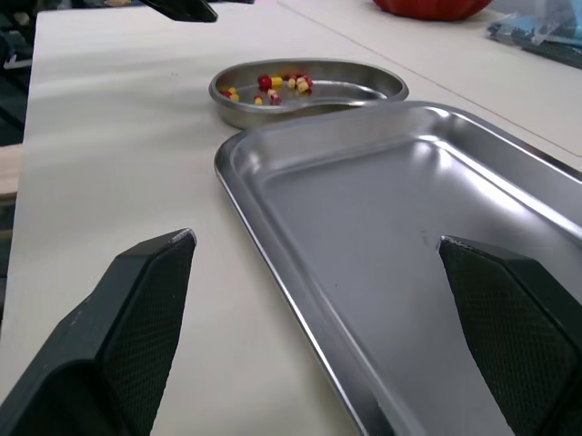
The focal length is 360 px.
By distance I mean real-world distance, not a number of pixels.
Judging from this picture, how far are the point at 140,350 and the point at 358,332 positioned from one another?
0.118 metres

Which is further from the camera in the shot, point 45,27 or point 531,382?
point 45,27

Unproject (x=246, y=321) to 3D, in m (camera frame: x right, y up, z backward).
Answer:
(-0.020, -0.047, -0.167)

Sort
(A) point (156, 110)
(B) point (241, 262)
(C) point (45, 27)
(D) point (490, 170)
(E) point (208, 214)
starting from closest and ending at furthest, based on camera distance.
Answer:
1. (B) point (241, 262)
2. (E) point (208, 214)
3. (D) point (490, 170)
4. (A) point (156, 110)
5. (C) point (45, 27)

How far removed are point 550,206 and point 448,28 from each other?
1.591 feet

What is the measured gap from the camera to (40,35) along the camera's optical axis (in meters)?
0.491

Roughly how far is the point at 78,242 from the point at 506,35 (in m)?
0.634

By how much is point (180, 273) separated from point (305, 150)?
0.625 ft

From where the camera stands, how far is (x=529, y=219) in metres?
0.234

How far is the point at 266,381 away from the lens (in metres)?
0.147

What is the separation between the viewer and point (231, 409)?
13.8 cm

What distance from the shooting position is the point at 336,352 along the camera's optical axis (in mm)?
131

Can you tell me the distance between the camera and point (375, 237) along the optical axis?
0.214 metres

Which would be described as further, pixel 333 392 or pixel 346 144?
pixel 346 144

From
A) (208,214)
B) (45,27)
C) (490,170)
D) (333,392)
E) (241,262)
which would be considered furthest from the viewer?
(45,27)

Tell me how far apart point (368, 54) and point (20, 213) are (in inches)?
16.85

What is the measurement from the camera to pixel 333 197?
0.241 meters

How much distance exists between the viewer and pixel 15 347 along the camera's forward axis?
6.05 inches

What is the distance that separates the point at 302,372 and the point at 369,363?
2.9 cm

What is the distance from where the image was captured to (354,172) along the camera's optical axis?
0.263 metres

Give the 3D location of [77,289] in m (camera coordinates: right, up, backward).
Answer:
(-0.107, -0.034, -0.178)

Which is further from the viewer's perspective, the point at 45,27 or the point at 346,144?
the point at 45,27

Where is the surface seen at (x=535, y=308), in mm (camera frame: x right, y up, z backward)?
(46, -16, -65)
